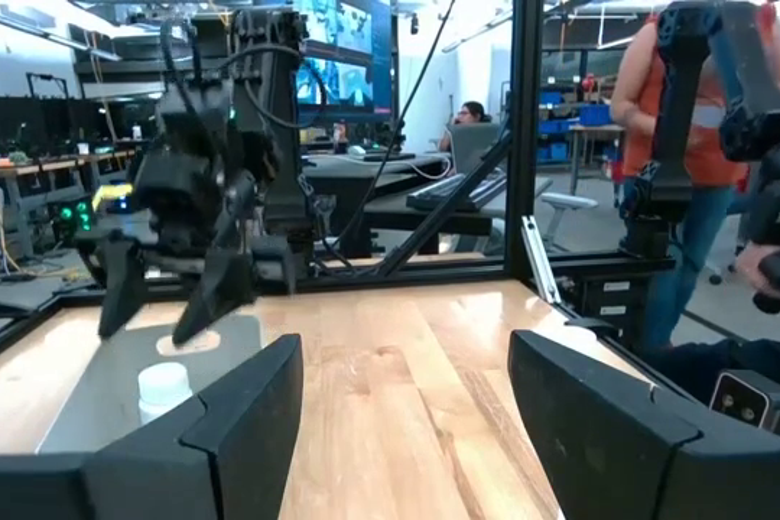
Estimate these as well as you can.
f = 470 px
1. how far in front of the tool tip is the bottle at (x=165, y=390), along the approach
Approx. 19.4 centimeters.
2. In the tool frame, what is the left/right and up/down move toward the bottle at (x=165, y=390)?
Left: 15.5 centimeters and down: 14.9 centimeters.
